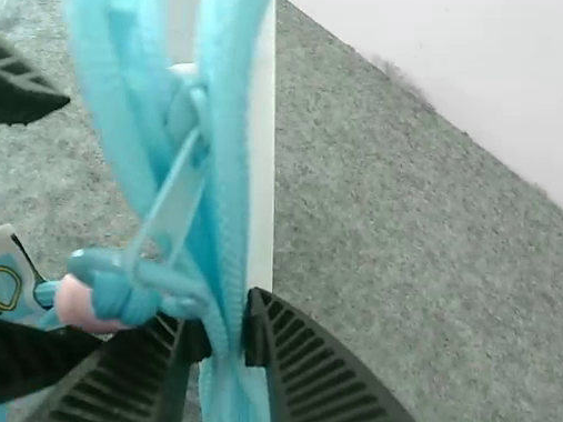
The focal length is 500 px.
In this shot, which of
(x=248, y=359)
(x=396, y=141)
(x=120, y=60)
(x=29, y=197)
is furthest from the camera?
(x=396, y=141)

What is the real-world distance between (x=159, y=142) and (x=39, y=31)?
29.3 cm

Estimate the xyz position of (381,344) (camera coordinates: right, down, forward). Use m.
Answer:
(0.056, 0.075, 0.283)

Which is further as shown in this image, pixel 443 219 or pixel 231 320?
pixel 443 219

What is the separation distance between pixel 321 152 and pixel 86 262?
0.846 ft

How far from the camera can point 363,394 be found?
9.4cm

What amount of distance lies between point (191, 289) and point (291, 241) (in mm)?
191

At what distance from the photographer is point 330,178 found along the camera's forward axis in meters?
0.335

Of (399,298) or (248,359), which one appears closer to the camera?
(248,359)

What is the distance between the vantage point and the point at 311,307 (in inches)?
11.15

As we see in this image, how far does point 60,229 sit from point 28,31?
0.508 feet

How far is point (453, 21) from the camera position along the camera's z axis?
1.262 feet

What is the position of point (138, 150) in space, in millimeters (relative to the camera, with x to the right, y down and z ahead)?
(-28, -12, 97)

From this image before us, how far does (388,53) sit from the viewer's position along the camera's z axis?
42.4cm

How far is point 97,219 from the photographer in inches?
10.77

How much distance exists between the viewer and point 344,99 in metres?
0.383

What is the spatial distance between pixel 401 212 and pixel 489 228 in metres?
0.067

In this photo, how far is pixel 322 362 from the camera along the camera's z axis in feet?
0.344

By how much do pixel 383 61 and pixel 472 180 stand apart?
5.10 inches

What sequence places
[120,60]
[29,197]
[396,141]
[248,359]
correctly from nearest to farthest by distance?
[120,60], [248,359], [29,197], [396,141]

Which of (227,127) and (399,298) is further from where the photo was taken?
(399,298)

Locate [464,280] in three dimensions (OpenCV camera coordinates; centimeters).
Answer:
(11.6, 4.4, 32.4)

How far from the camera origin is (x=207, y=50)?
0.100 m
